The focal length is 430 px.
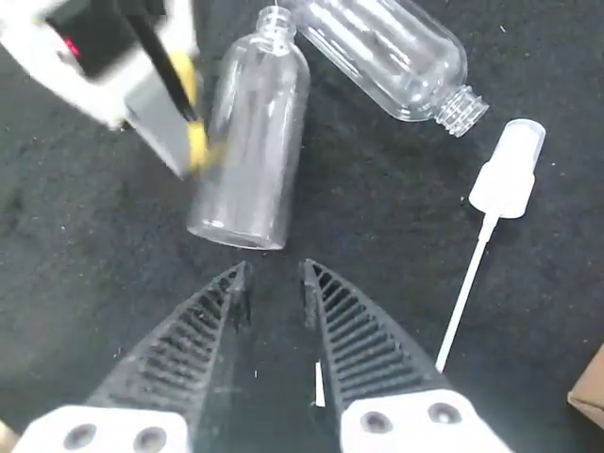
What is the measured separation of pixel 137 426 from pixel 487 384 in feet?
0.522

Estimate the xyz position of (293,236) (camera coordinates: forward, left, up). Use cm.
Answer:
(20.4, 0.2, -0.8)

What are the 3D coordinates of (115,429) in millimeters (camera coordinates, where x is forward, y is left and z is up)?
(73, 31, -36)

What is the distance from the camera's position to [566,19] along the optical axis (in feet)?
0.706

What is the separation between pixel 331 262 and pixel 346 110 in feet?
0.251

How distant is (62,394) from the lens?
0.646 feet

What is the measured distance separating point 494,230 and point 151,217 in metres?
0.163

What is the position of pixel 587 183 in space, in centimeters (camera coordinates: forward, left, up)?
(19.8, -13.4, 1.7)

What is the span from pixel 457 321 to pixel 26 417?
0.198m

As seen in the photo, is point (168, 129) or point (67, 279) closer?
point (168, 129)

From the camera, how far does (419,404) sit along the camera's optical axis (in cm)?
7.9

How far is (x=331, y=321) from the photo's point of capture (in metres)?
0.107

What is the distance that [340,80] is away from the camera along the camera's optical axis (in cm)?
21.8

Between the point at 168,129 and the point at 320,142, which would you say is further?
the point at 320,142

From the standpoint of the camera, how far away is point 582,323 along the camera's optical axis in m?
0.186

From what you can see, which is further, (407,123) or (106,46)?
(407,123)

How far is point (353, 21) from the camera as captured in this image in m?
0.187

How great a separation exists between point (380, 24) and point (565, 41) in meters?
0.102

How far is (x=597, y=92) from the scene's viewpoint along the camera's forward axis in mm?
206

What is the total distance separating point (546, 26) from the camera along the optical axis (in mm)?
215

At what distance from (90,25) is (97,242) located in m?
0.117
